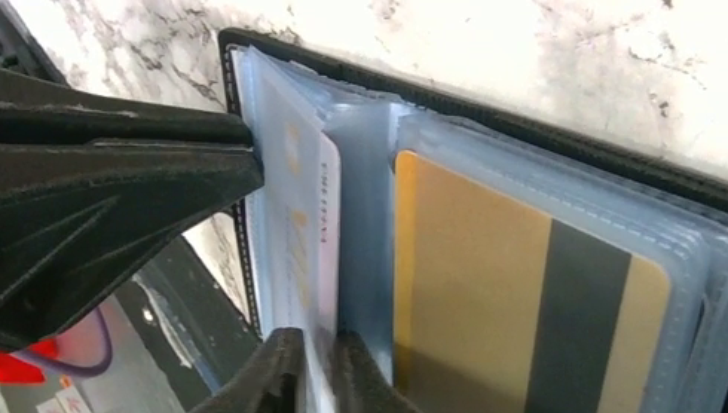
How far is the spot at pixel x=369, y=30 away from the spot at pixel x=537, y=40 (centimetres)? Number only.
4.2

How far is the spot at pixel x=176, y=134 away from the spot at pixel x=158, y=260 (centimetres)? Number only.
16.7

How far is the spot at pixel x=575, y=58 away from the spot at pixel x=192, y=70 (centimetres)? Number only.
14.5

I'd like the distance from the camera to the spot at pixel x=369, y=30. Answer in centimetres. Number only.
13.3

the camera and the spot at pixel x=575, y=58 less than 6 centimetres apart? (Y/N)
N.

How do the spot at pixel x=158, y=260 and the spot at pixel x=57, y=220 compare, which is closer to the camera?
spot at pixel x=57, y=220

